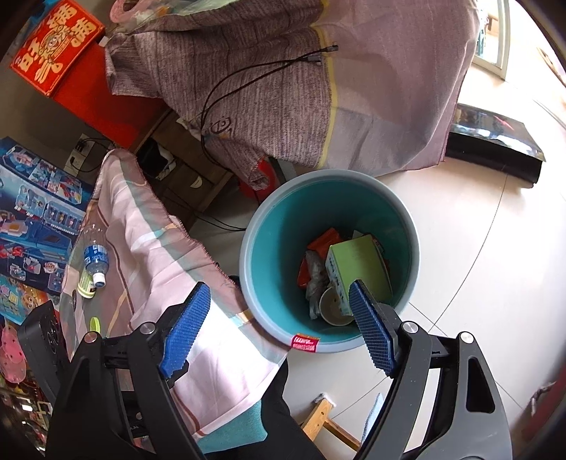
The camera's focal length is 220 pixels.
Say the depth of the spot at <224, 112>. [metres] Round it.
Roughly 0.36 m.
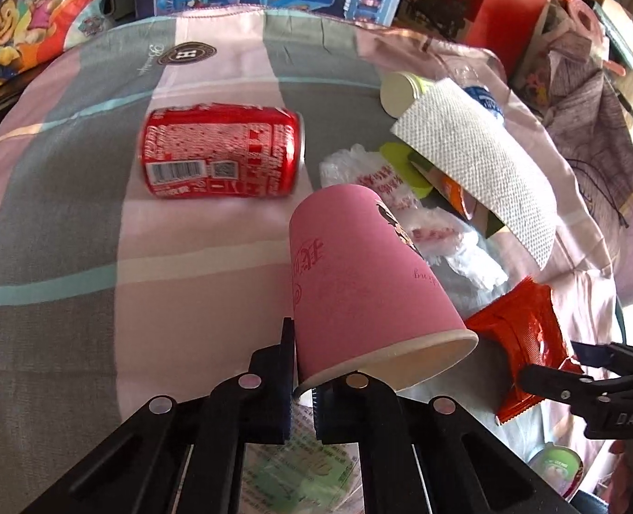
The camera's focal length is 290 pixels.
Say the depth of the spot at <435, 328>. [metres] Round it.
Roughly 0.07 m.
